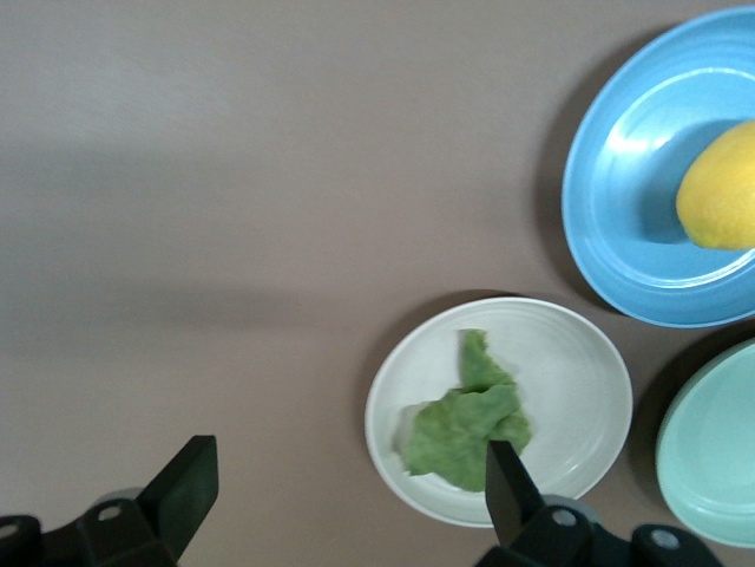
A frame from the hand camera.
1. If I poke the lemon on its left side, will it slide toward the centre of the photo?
no
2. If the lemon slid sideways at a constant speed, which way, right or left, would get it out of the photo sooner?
right
